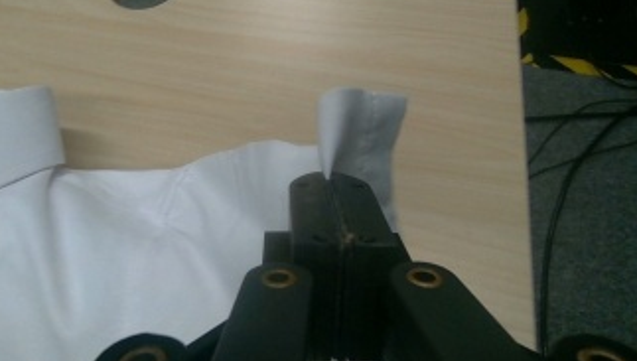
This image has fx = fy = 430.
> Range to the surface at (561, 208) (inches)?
Looks like 39.4in.
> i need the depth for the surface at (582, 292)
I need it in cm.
91.9cm or so.
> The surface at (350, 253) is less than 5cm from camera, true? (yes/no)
No
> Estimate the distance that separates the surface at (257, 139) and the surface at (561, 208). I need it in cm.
That's roughly 96.0cm.
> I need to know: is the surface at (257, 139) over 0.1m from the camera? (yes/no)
Yes
